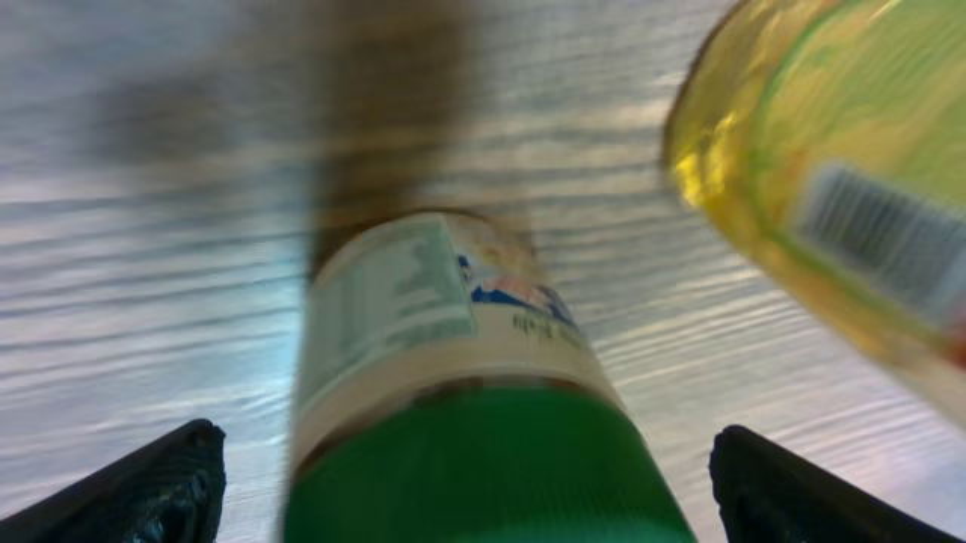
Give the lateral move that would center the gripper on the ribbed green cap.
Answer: Right: 0.1 inches
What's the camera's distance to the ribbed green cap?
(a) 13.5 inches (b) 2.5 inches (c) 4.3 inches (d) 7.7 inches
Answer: (b) 2.5 inches
